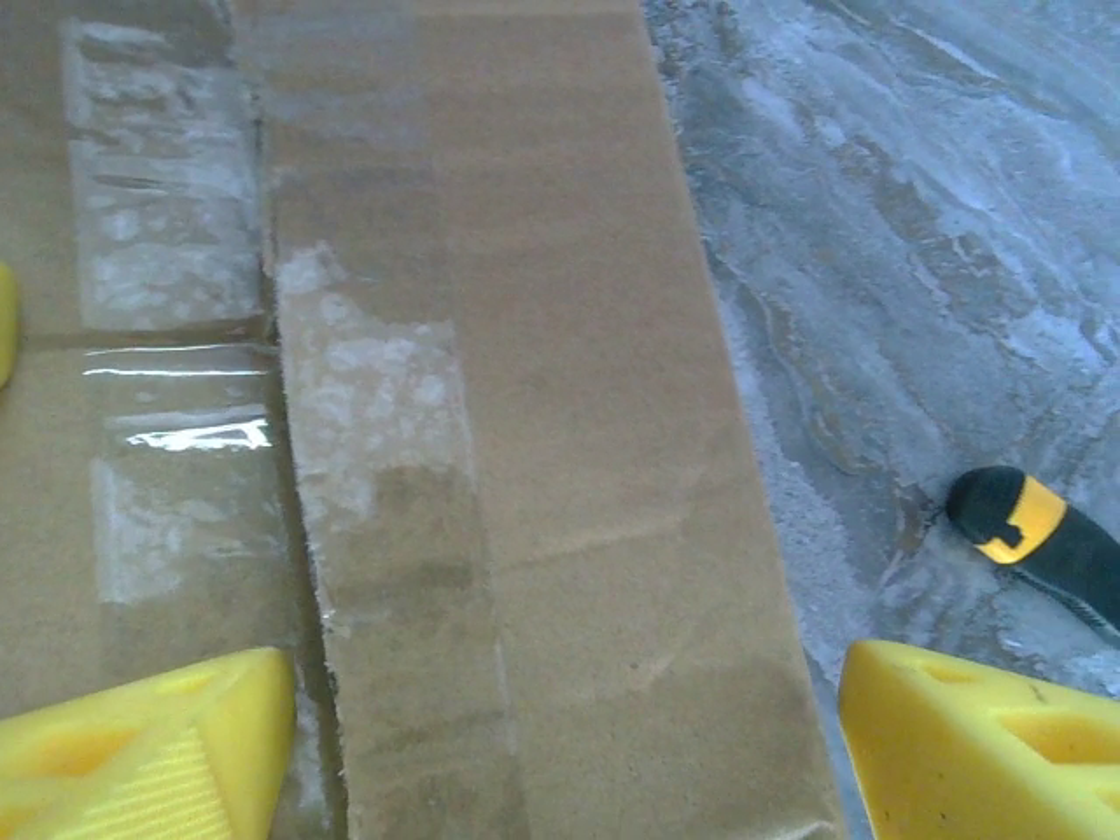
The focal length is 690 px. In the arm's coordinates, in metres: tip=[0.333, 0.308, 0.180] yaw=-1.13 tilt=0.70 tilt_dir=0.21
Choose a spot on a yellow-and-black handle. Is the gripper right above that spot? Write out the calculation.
Yellow-and-black handle: at (1033, 534)
Where the gripper would land: (482, 624)
Error right in the picture: about 0.223 m
Error up in the picture: about 0.031 m
Picture right, in the arm's axes = (cos(yaw), sin(yaw)) = (cos(-1.13), sin(-1.13)) = (0.427, -0.904)
Picture up, in the arm's axes = (-sin(yaw), cos(yaw)) = (0.904, 0.427)
Move = error right * picture right + error up * picture up = 0.223 * (0.427, -0.904) + 0.031 * (0.904, 0.427) = (0.123, -0.188) m
Target = tip + move = (0.333, 0.308) + (0.123, -0.188) = (0.456, 0.120) m
Length of the move = sqrt(0.123^2 + (-0.188)^2) = 0.225 m
Lined up (within 0.02 m)? 0.225 >= 0.02, so no
